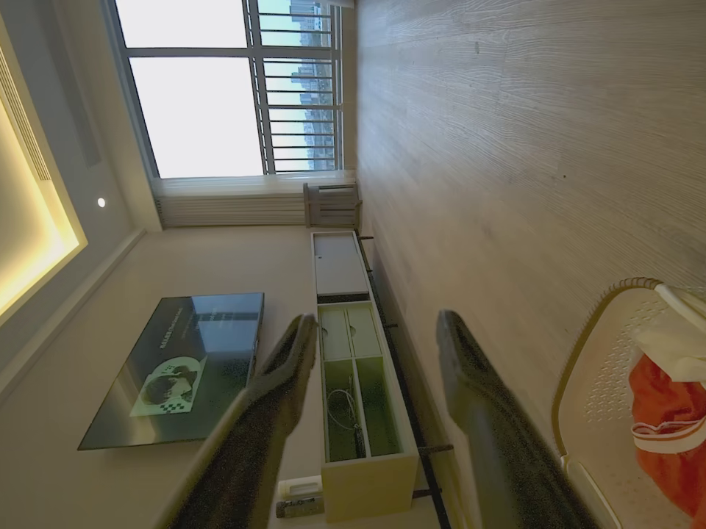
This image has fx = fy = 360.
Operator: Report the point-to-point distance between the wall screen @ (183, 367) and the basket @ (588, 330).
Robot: roughly 218cm
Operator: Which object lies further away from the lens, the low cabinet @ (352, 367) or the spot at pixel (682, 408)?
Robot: the low cabinet @ (352, 367)
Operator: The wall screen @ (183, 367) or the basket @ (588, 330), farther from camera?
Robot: the wall screen
